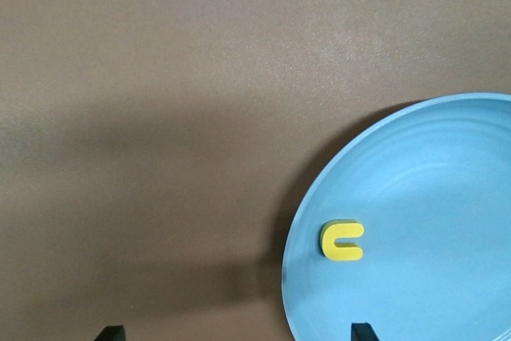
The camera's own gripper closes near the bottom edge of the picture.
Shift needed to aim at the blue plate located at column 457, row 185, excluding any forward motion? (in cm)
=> Right: 12.5 cm / up: 5.6 cm.
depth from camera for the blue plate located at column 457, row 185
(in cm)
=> 22.3 cm.
